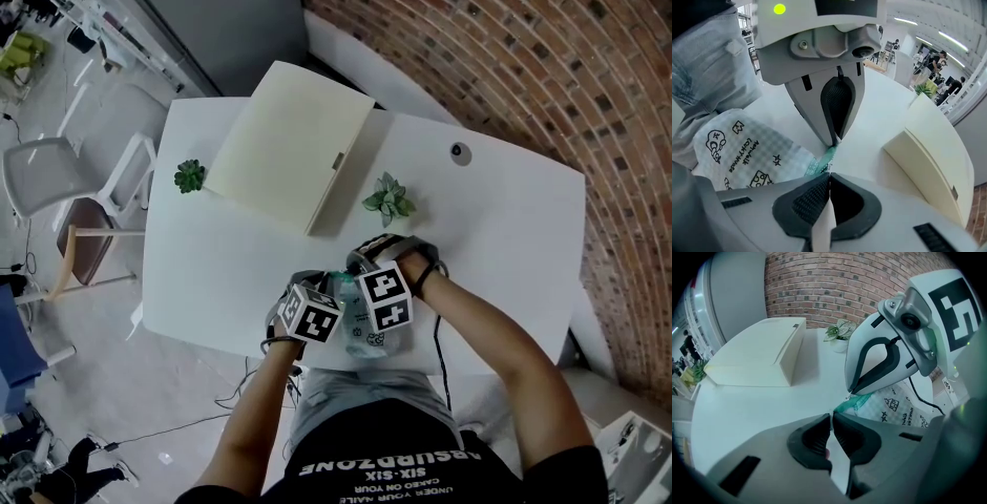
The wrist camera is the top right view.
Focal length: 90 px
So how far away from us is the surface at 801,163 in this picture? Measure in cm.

About 10.4 centimetres.

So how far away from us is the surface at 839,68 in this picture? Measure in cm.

About 9.9 centimetres.

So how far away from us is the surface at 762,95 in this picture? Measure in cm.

About 20.2 centimetres.

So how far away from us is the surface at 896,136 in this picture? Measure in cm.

About 11.1 centimetres.

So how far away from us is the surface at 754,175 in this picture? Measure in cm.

About 7.6 centimetres.

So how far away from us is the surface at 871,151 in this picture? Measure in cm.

About 13.9 centimetres.

